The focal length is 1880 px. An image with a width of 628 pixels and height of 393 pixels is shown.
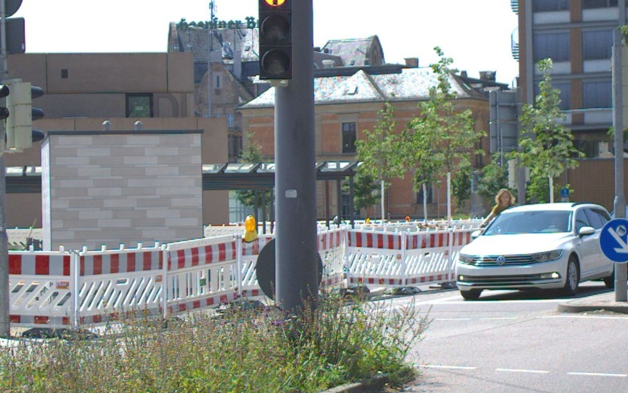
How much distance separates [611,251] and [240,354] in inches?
760

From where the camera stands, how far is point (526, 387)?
15.4 m

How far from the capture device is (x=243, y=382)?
12.2 metres

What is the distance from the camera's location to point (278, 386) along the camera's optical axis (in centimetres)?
1247

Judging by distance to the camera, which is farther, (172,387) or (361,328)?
(361,328)

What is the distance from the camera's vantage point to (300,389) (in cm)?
1298

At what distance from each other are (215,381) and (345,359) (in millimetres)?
3161

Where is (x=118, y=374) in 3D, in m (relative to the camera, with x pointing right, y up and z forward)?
(-1.12, -1.01, 10.76)

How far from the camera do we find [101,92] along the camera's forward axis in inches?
2796

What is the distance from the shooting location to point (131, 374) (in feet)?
35.2

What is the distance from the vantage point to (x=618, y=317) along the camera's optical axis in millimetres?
23664

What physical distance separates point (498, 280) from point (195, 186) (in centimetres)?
685

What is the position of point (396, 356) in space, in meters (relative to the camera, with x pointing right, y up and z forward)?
(0.68, -1.30, 15.37)

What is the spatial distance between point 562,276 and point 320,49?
47.5 feet

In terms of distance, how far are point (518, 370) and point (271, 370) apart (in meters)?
5.03

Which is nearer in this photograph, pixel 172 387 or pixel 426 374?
pixel 172 387

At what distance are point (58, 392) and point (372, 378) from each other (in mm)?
4887

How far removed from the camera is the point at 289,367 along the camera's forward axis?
42.1 ft

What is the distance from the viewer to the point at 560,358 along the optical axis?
18170 mm

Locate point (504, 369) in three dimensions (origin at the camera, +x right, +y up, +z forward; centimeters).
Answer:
(172, -155, 1698)

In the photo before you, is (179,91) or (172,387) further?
(179,91)

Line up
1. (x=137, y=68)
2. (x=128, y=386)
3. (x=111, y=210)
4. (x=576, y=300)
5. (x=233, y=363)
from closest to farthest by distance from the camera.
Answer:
1. (x=128, y=386)
2. (x=233, y=363)
3. (x=576, y=300)
4. (x=111, y=210)
5. (x=137, y=68)

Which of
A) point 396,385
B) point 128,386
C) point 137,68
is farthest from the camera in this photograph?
point 137,68
